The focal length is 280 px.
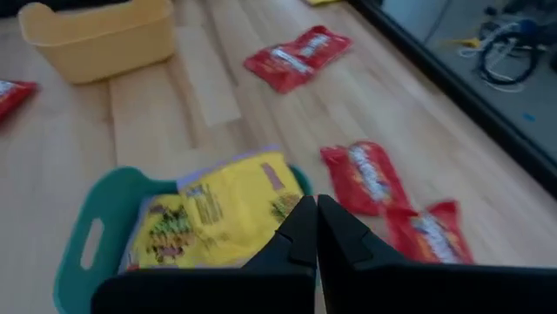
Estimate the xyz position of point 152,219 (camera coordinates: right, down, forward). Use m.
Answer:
(-0.094, 0.045, 0.207)

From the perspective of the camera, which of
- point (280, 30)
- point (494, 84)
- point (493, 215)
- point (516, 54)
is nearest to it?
point (493, 215)

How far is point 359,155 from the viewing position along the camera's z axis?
276 millimetres

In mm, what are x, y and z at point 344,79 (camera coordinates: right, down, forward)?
(81, -101, 363)

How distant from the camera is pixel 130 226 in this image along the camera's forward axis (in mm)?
225

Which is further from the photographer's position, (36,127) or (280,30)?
(280,30)

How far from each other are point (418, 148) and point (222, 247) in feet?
0.76

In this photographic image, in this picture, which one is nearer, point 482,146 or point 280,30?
point 482,146

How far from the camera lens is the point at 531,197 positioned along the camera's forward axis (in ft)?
0.90

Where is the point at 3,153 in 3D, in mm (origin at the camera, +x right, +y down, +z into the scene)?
(-274, -5, 276)

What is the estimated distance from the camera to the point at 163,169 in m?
0.27

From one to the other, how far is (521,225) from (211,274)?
32.0cm

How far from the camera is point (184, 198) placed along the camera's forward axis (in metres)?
0.20

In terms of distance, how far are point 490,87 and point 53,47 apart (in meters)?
2.04

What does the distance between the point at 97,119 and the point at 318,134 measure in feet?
0.80

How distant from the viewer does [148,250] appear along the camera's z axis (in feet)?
0.62

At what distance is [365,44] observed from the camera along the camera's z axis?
1.347ft

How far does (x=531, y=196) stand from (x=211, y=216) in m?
0.30

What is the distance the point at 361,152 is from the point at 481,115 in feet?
0.53

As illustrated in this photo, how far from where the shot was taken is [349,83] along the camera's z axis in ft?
1.18

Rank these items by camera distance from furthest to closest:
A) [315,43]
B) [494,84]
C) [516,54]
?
[516,54] → [494,84] → [315,43]

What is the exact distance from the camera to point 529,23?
1.86 meters
